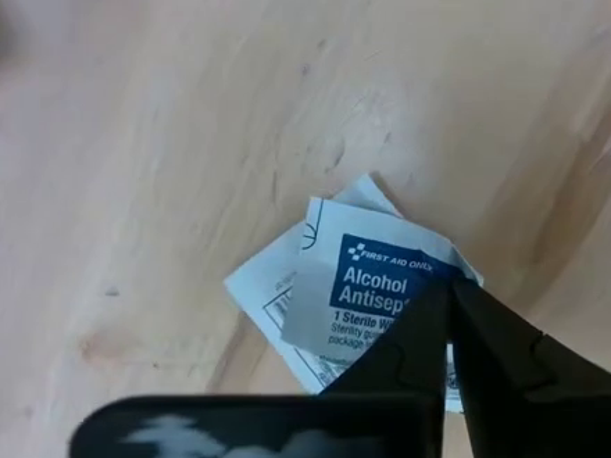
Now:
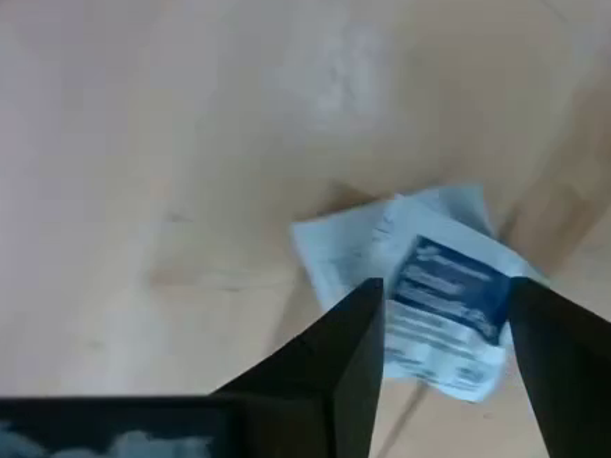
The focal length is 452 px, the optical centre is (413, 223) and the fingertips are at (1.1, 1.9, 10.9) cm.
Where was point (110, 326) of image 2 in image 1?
[42, 394]
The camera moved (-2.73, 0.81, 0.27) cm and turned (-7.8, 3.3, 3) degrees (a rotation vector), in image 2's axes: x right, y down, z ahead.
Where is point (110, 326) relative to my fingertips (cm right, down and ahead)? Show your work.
Match in image 1: (42, 394)
Lens distortion: small
Without the rotation = (42, 394) rotated by (7.8, -3.3, -3) degrees = (23, 353)
Shift in x = 23 − 110 = -87 px
Pixels from centre = 23 − 413 = -390 px
Depth = (focal length × move right − pixels from centre × move ahead) ÷ shift = (452 × (-2.73) − (-390) × 0.27) ÷ (-87) = (-1233.96 − (-105.3)) ÷ (-87) = -1128.66 ÷ (-87) = 13.0 cm
Right of the camera ≈ -8.9 cm
Down from the camera ≈ 3.0 cm
From the fingertips = (right, down, depth) − fingertips = (-8.9, 3.0, 13.0) − (1.1, 1.9, 10.9) = (-10.0, 1.1, 2.1) cm
If I closed now, would that point be between the fingertips? no
